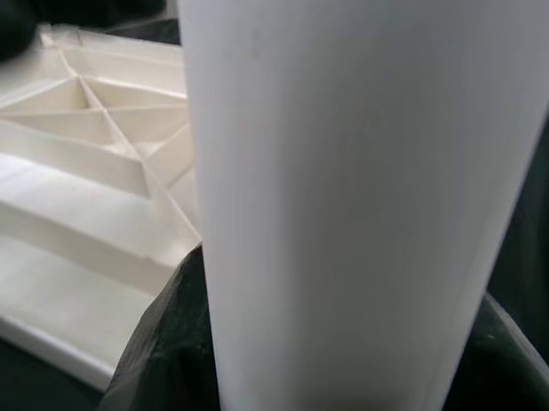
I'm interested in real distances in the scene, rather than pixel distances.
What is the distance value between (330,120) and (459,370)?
0.047 metres

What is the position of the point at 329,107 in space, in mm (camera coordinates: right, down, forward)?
(7, -12, 45)

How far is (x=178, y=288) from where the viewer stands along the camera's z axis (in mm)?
64

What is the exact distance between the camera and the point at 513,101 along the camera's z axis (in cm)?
4.7

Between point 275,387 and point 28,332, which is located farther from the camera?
point 28,332

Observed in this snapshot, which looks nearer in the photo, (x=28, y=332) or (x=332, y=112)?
(x=332, y=112)

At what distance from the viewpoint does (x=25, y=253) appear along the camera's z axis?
8.16 inches

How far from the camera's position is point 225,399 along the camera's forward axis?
0.061 m

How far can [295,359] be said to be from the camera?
2.13 inches

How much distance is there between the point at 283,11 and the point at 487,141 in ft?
0.105

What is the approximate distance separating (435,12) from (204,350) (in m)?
0.056

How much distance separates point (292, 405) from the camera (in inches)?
2.22

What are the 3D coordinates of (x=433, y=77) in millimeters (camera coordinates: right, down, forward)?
(19, -16, 43)

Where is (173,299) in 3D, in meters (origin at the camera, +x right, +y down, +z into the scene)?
(-0.018, 0.016, 0.062)

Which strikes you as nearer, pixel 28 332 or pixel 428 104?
pixel 428 104

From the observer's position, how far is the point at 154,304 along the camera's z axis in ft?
0.219

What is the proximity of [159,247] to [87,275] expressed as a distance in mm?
41

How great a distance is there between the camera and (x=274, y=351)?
0.054 metres

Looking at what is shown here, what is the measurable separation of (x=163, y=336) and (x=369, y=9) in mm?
55

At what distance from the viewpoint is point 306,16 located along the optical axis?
41mm

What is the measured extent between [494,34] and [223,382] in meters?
0.063
